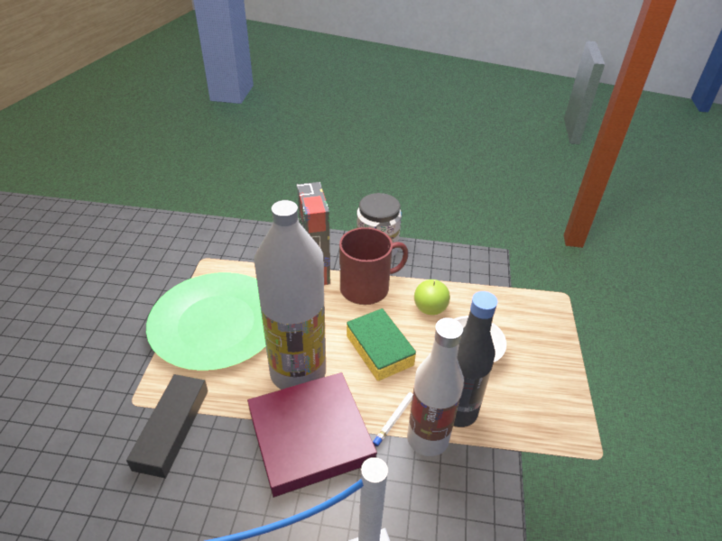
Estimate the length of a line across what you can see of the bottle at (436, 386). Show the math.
Physical span ≈ 5.8 cm
Opposite edges: (414, 383), (461, 390)
Span in pixels = sqrt((461 - 414)^2 + (390 - 383)^2) = 48 px
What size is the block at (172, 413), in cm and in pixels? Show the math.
Physical span ≈ 14.3 cm
Opposite edges: (143, 474), (190, 377)
Span in pixels = sqrt((190 - 143)^2 + (474 - 377)^2) = 108 px
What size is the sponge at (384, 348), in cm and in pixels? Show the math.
Physical span ≈ 11.0 cm
Opposite edges: (362, 315), (400, 371)
Span in pixels = sqrt((400 - 362)^2 + (371 - 315)^2) = 68 px
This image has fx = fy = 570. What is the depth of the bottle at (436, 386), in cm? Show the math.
Depth = focal length * physical span / span in pixels = 570 * 5.8 / 48 = 68.9 cm
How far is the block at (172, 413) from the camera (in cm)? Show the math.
Depth = focal length * physical span / span in pixels = 570 * 14.3 / 108 = 75.5 cm
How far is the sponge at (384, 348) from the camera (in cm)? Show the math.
Depth = focal length * physical span / span in pixels = 570 * 11.0 / 68 = 92.2 cm
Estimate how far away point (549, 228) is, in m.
2.31
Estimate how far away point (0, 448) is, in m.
0.78
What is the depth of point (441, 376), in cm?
67.5
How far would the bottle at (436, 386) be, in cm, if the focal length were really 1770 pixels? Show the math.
Depth = focal length * physical span / span in pixels = 1770 * 5.8 / 48 = 213.9 cm
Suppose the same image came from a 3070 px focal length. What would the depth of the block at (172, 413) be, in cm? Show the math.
Depth = focal length * physical span / span in pixels = 3070 * 14.3 / 108 = 406.5 cm
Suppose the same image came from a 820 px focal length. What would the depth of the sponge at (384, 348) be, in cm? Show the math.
Depth = focal length * physical span / span in pixels = 820 * 11.0 / 68 = 132.6 cm
